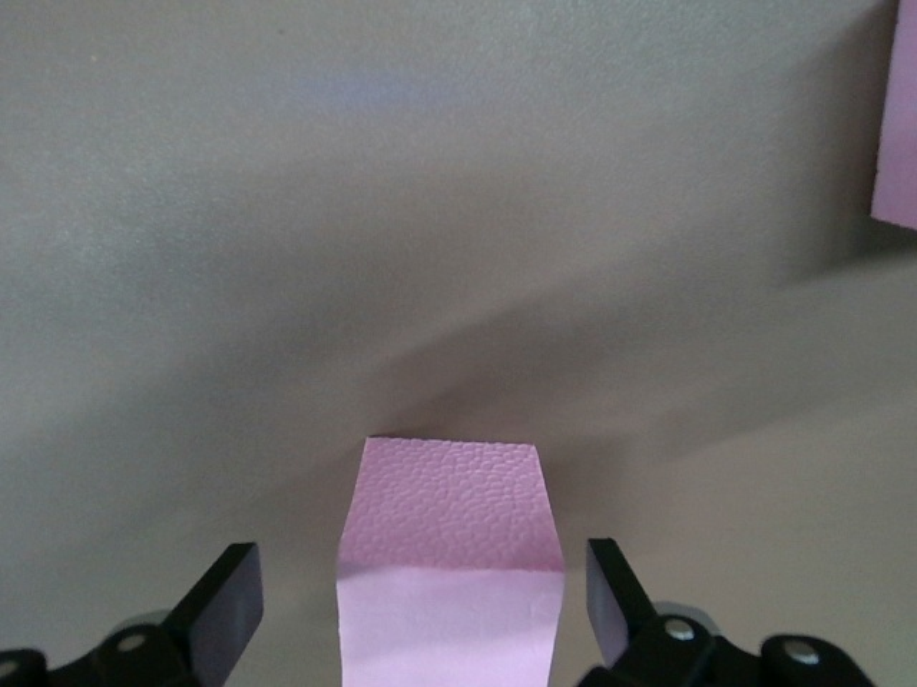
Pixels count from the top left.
Operator: Sideways distance, fingertips to the pink block at x=890, y=201?
Robot: Something like 13.5 centimetres to the right.
Operator: What up/down adjustment of the end effector, in its own frame, centers it on the pink block at x=890, y=201?
Robot: Looks like 10.2 centimetres up.
Operator: What's the z-distance of the pink block at x=890, y=201 from the camera?
Robot: Roughly 15.9 centimetres.
